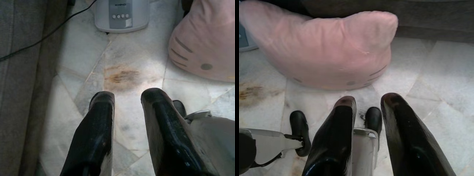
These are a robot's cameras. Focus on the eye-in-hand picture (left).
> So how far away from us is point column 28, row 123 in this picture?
About 0.489 m
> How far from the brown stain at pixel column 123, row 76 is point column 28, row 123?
About 0.400 m
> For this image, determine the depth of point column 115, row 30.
About 0.641 m
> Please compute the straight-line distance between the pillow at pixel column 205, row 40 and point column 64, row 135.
About 0.656 m
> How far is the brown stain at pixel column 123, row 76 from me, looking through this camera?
About 0.661 m
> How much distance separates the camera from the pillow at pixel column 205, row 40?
About 0.401 m
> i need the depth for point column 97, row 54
About 0.660 m
